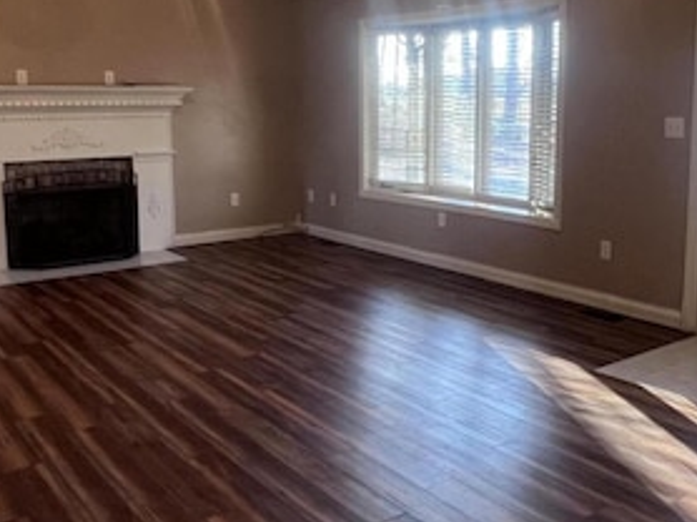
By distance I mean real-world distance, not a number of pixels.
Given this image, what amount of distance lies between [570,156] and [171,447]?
3.31m

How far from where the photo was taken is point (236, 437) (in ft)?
10.8

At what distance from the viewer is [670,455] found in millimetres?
3049

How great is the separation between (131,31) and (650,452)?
555 cm

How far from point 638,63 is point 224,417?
3246mm

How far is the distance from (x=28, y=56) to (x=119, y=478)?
176 inches

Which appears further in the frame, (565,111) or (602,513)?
(565,111)

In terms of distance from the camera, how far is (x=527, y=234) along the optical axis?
5.61 metres

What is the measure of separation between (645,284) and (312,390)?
2.35 meters

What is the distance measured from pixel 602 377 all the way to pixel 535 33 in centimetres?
266

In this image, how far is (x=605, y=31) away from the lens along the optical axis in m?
4.84

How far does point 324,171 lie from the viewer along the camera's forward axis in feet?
25.2

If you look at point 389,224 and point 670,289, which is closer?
point 670,289

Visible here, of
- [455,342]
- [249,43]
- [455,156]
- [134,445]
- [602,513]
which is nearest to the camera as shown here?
[602,513]

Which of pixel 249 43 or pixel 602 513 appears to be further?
pixel 249 43

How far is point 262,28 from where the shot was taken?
748 cm

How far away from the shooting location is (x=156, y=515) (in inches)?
108

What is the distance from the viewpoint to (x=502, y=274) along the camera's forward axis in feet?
19.2

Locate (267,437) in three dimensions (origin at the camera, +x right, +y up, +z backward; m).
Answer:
(-0.33, -0.72, -3.29)

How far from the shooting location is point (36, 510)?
9.13 ft

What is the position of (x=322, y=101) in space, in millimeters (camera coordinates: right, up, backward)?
(-242, 1576, -7558)

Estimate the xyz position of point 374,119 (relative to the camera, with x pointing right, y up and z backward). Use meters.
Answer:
(0.26, 1.31, -7.04)

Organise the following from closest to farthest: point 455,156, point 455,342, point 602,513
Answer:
point 602,513 < point 455,342 < point 455,156
